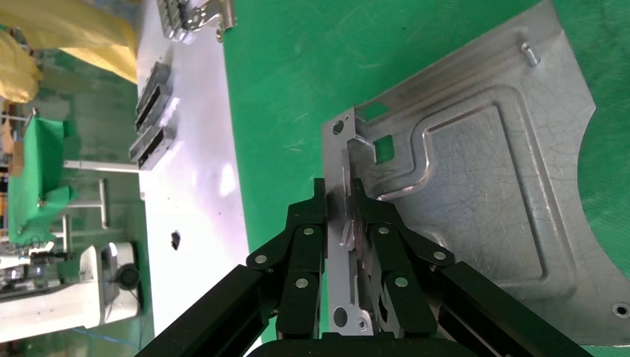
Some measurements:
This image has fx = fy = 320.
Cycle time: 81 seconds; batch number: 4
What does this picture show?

It shows a black gripper at the edge of a stamped silver metal part in what looks like a workshop.

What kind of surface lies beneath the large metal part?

A flat green surface

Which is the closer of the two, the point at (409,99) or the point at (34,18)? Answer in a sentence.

Between the point at (409,99) and the point at (34,18), the one that comes first in depth is the point at (409,99).

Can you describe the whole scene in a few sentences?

A black two-fingered gripper reaches in from the bottom and closes around the edge of a silver sheet-metal part with a raised pattern and holes. The part is over a green surface, beside a white surface holding a few small metal and dark pieces. In the background at the left are a greenish floor, something yellow, and some white equipment.

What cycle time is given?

The cycle time given is 81 seconds.

